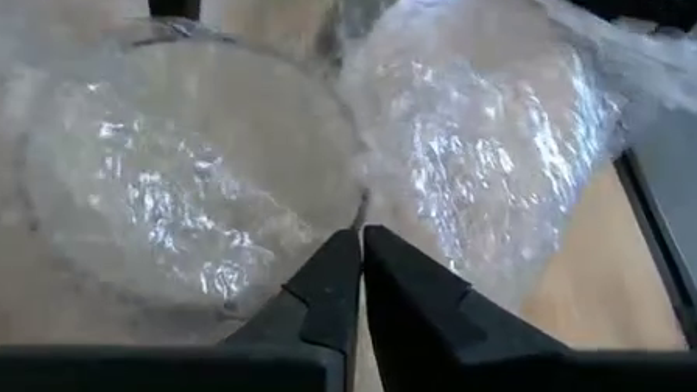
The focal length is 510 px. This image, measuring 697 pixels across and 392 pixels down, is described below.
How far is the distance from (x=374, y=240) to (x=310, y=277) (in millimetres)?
21

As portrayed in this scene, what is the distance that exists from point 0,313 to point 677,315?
312mm

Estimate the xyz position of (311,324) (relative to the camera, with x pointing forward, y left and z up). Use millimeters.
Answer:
(65, 5, -16)

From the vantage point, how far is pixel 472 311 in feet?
0.23

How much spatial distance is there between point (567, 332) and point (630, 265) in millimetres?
64

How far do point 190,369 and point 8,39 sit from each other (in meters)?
0.32

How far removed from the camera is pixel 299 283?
0.08 meters

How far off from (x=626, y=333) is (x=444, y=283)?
219 mm

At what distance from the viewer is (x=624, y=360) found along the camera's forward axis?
0.122ft

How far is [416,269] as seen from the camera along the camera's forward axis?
0.08m

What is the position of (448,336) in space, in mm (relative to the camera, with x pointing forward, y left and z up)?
(64, -12, -17)

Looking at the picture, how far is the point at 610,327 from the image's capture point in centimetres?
25.6

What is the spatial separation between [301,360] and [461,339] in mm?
33

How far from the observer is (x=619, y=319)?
26.0 cm

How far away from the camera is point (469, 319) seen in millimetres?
68

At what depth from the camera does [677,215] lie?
315 millimetres

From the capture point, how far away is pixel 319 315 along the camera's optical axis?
0.221 ft

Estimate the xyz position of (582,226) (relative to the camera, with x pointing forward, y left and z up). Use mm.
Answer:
(291, -128, -16)
